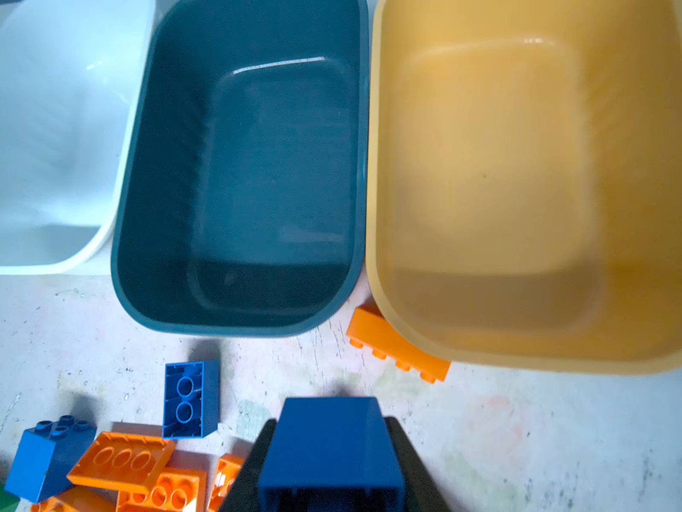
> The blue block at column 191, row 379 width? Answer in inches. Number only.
1.5
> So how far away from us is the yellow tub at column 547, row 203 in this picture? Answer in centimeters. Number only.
20.4
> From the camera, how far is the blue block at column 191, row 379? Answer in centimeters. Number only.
20.9
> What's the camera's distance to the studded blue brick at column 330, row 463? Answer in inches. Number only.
2.7
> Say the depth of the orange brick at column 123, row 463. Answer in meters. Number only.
0.212
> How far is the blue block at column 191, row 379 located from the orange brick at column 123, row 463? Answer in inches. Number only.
3.1
